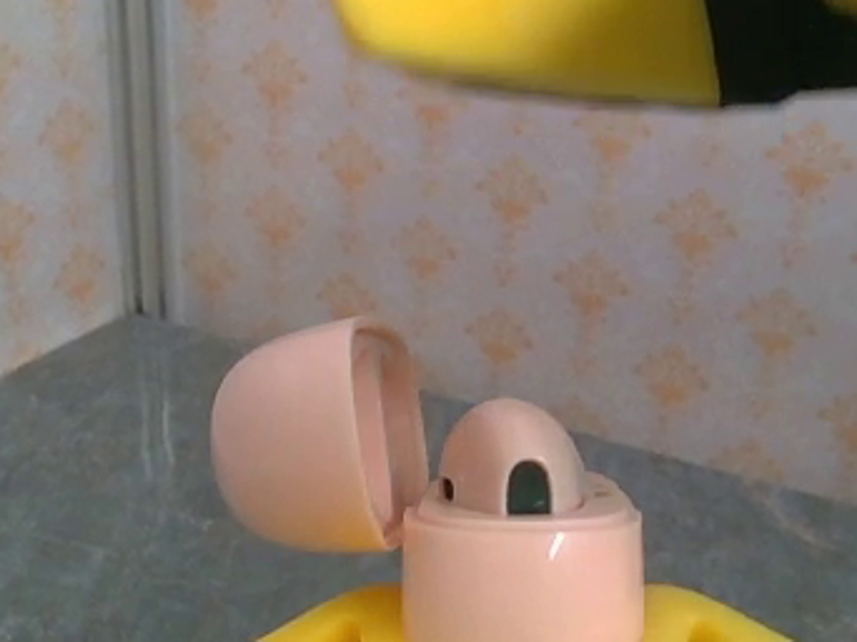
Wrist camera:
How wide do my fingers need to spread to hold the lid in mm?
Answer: 20 millimeters
